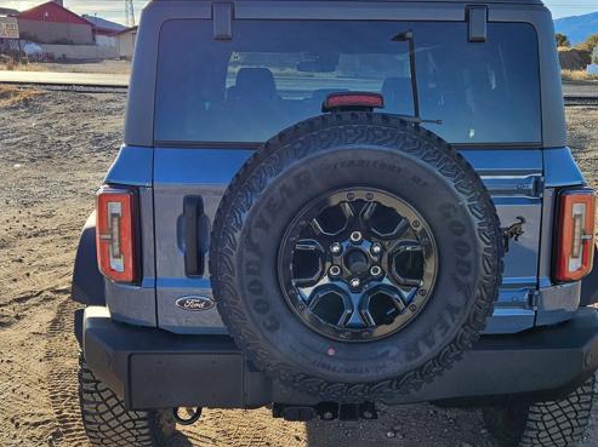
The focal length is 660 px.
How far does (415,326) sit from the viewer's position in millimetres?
2251

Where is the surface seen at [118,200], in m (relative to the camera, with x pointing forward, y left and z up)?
(2.48, 0.67, 0.09)

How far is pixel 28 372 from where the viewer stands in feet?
13.5

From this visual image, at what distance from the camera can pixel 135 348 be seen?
2486 mm

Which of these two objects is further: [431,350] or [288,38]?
[288,38]

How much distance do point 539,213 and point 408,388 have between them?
857 millimetres

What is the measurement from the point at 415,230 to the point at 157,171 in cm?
99

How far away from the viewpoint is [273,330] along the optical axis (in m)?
2.23

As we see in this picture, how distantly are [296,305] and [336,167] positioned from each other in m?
0.49

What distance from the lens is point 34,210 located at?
8.29m

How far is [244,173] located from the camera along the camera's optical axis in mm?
2222

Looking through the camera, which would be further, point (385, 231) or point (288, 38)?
point (288, 38)

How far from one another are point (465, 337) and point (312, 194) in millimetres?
717

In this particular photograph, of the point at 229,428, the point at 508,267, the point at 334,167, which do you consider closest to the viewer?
the point at 334,167

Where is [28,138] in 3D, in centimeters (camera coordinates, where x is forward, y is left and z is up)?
(1314, 530, 167)

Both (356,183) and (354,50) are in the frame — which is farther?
(354,50)

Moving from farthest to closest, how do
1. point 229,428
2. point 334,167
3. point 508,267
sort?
1. point 229,428
2. point 508,267
3. point 334,167

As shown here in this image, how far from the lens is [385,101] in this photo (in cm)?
269

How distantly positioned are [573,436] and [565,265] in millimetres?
1029

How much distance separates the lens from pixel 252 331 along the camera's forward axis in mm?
2236

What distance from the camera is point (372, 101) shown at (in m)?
2.34

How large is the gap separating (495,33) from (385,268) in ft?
3.57

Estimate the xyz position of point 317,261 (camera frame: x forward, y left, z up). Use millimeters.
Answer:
(2264, -63, -128)
